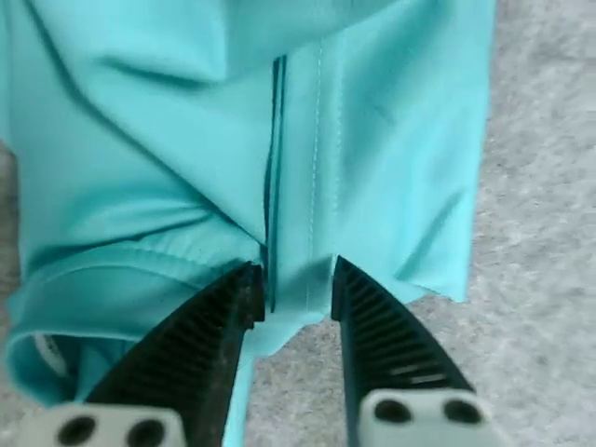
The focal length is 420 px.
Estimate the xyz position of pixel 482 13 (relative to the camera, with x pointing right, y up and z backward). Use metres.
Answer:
(0.054, 0.058, -0.119)

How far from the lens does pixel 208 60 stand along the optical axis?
117 mm

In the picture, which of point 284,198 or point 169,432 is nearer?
point 169,432

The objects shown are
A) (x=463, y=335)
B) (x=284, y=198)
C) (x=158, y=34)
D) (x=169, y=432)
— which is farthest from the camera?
(x=463, y=335)

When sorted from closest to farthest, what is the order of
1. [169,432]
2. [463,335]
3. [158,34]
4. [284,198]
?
[169,432] < [158,34] < [284,198] < [463,335]

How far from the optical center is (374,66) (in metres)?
0.124

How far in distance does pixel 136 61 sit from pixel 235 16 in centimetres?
2.9

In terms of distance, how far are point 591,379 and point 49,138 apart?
0.803ft

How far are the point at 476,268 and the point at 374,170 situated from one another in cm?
6.7

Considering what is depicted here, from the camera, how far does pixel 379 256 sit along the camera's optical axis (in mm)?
143

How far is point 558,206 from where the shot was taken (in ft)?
0.512

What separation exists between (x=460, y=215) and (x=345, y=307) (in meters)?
0.057

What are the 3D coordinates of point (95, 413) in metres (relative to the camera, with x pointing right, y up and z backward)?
(-0.034, -0.034, -0.073)

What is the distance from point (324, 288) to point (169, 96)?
0.076 meters

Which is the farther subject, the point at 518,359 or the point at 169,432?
the point at 518,359

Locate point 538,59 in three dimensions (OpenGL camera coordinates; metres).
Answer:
(0.077, 0.050, -0.133)

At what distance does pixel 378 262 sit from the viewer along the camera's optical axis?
0.144m

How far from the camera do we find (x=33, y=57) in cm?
11.7

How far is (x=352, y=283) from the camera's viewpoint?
0.116 meters

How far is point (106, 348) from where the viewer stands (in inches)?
5.33

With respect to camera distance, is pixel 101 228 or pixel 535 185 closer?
pixel 101 228

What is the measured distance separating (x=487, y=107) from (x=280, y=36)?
68mm

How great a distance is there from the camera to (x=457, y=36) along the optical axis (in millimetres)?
119
